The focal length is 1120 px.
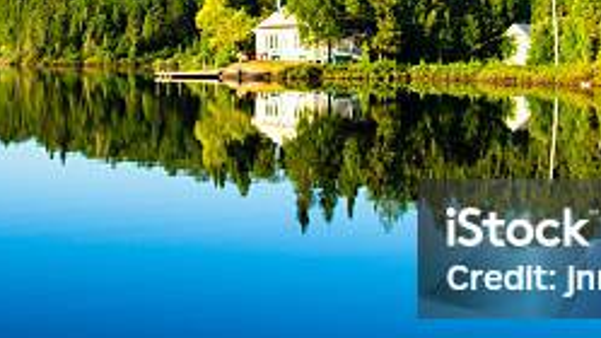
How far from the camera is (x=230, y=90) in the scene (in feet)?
253

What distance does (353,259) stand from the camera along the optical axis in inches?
713

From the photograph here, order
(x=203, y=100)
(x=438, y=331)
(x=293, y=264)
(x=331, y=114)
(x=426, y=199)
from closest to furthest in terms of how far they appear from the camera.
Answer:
(x=438, y=331), (x=293, y=264), (x=426, y=199), (x=331, y=114), (x=203, y=100)

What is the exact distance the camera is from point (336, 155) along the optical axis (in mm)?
33731

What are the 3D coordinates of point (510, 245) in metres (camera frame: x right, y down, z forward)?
(3.64, 1.31, 19.54)

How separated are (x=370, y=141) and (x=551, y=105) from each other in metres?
22.9

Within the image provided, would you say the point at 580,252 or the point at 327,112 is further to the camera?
the point at 327,112

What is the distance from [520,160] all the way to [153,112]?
26101mm

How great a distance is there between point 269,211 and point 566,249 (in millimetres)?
6714

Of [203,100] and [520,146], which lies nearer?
[520,146]

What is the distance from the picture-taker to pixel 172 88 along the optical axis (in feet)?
259

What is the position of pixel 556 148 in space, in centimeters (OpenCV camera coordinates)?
(792, -65, 3469)

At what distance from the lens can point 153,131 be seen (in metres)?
42.9

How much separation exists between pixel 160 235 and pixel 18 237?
8.43ft

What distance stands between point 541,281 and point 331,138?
23.2 m

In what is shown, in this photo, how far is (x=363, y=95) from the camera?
229 ft

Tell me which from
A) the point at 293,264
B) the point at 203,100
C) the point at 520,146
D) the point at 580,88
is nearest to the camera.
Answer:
the point at 293,264

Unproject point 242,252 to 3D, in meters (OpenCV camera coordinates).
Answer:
(-0.97, 1.39, 18.82)

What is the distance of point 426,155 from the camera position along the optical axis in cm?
3264

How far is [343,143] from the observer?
124ft

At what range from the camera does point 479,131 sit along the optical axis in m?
40.8

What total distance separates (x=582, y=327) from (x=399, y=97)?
169ft

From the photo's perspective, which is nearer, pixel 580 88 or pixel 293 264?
pixel 293 264
